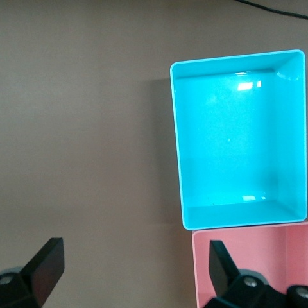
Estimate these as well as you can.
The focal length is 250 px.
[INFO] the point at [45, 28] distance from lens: 53.6 cm
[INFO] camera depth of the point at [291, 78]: 47.0 cm
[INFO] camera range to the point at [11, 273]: 11.1 cm
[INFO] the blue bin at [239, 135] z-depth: 55.0 cm
